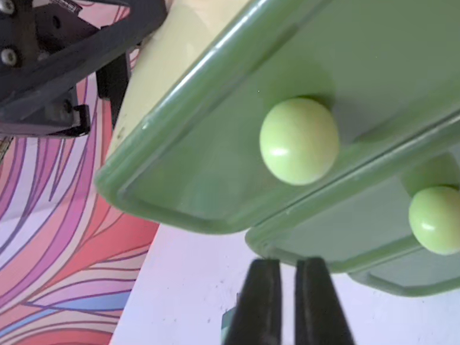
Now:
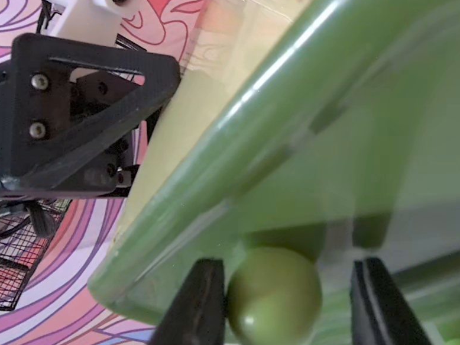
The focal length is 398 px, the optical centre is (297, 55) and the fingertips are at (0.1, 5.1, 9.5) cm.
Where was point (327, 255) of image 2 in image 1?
[339, 105]
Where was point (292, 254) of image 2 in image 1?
[313, 103]
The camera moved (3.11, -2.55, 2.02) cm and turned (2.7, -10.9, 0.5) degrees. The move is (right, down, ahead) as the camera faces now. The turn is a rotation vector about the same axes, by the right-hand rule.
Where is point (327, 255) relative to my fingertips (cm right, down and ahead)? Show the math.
In image 1: (339, 105)
Lens distortion: small, but non-square pixels can throw off triangulation
Depth by eye: about 10.7 cm
Right of the camera: about 0.8 cm
Down from the camera: about 5.0 cm
From the fingertips = (right, down, depth) - fingertips = (0.8, 5.0, 10.7) - (0.1, 5.1, 9.5) = (0.7, -0.1, 1.2) cm
Would the fingertips close on that exact spot? maybe
